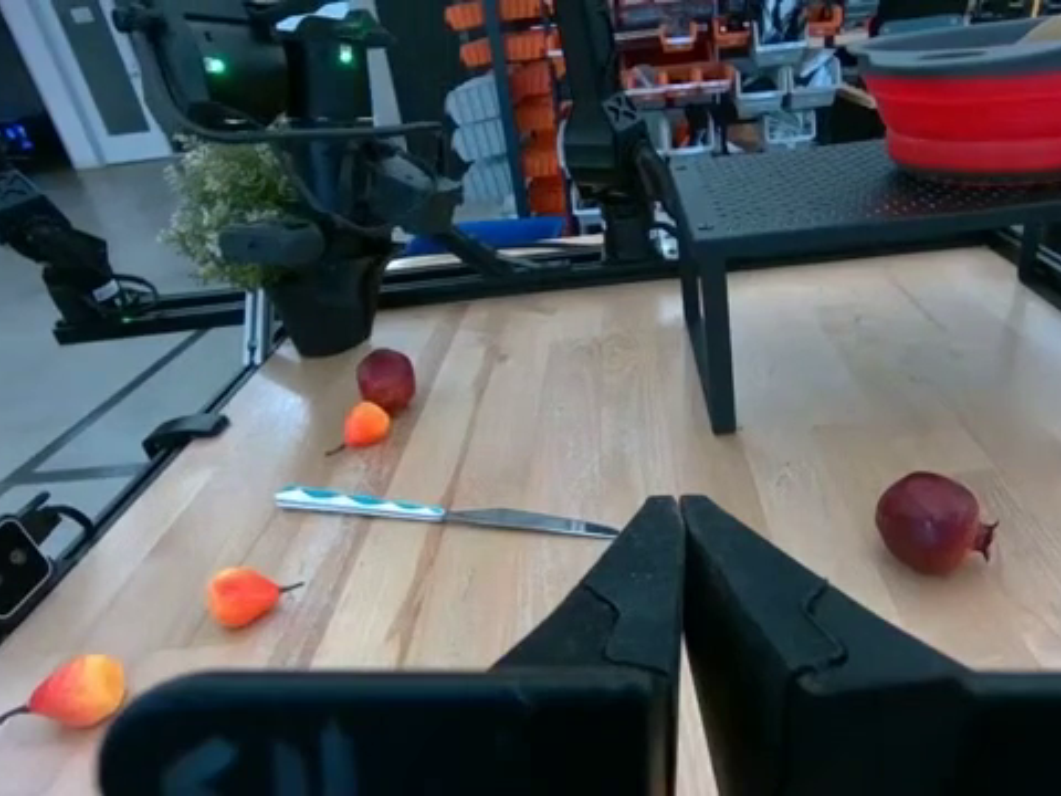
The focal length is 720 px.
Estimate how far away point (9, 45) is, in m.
4.828
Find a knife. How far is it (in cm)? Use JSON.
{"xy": [303, 498], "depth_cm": 45.3}
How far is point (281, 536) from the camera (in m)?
0.435
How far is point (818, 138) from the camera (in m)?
2.293
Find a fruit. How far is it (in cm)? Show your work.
Pixel: (244, 595)
Edges: (232, 569), (267, 612)
Span in pixels = sqrt((267 - 232)^2 + (612 - 569)^2) = 55 px
Actual span ≈ 2.9 cm
Distance = focal length * actual span / span in pixels = 720 * 2.9 / 55 = 38.0 cm
